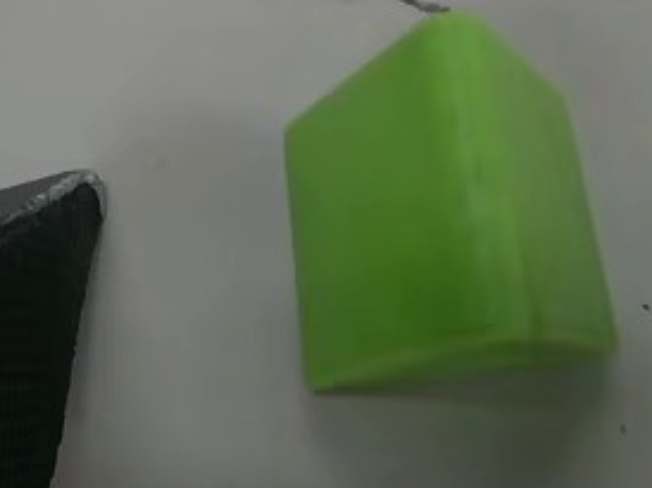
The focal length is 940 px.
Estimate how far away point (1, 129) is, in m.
0.10
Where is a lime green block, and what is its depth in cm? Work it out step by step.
Pixel: (450, 208)
Edge pixels: (411, 29), (463, 376)
Span in the image = sqrt((463 - 411)^2 + (376 - 29)^2) = 351 px
Physical span ≈ 3.0 cm
Depth = focal length * physical span / span in the image = 940 * 3.0 / 351 = 8.0 cm
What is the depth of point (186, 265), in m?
0.10
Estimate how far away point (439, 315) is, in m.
0.07
